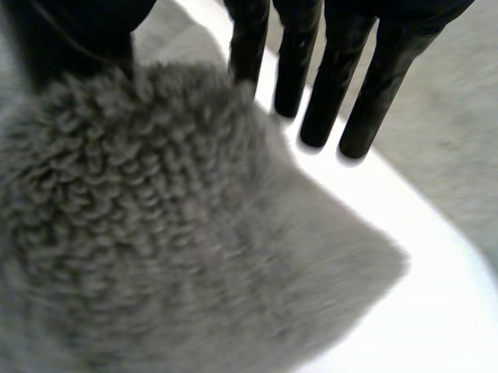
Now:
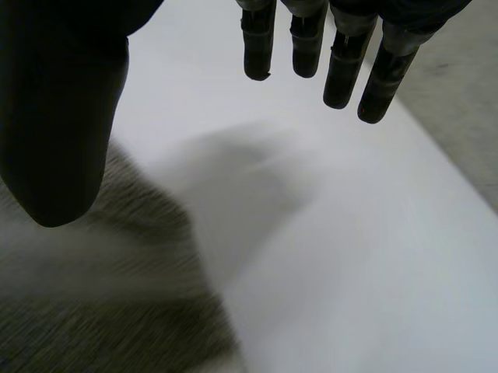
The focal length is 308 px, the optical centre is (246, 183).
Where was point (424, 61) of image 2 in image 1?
[352, 85]
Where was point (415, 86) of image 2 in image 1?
[348, 103]
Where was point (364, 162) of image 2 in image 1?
[340, 159]
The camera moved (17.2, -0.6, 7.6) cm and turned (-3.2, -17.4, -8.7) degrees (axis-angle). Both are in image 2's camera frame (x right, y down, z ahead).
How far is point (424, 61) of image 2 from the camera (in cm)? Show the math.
Same point in image 1: (352, 85)
Lens distortion: small
Without the rotation = (352, 85) rotated by (3.2, 17.4, 8.7) degrees = (496, 74)
Parallax in x = 496 - 424 = 72 px
Pixels from centre = 496 - 246 = 250 px
Depth = (focal length * move right - pixels from centre * move ahead) / parallax = (308 * 17.2 - 250 * 7.6) / 72 = (5297.6 - 1900) / 72 = 3397.6 / 72 = 47.2 cm
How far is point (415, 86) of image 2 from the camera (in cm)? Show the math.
Same point in image 1: (348, 103)
Lens distortion: small
Without the rotation = (348, 103) rotated by (3.2, 17.4, 8.7) degrees = (486, 96)
Parallax in x = 486 - 415 = 71 px
Pixels from centre = 486 - 246 = 240 px
Depth = (focal length * move right - pixels from centre * move ahead) / parallax = (308 * 17.2 - 240 * 7.6) / 71 = (5297.6 - 1824) / 71 = 3473.6 / 71 = 48.9 cm
